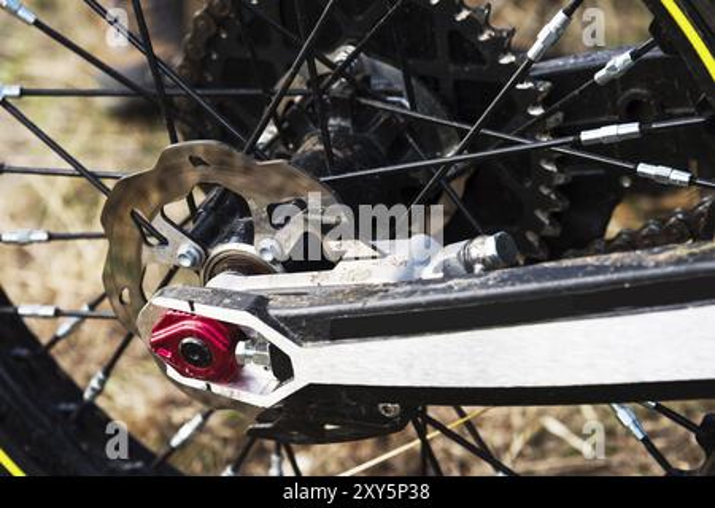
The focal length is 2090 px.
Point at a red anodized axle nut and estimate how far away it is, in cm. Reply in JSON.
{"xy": [197, 346], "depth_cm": 159.1}
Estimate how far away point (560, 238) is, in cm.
184.6
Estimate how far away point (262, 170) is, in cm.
160.7
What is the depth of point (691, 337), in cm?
143.1
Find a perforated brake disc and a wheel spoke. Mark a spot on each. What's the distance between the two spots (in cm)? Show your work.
Perforated brake disc: pixel (175, 189), depth ~ 164.0 cm
Wheel spoke: pixel (591, 83), depth ~ 168.1 cm
Gap across the image ~ 34.3 cm
Depth gap = 168.1 - 164.0 = 4.1 cm
Straight-line distance = sqrt(gap across the image**2 + depth gap**2) = sqrt(34.3**2 + 4.1**2) = 34.5 cm
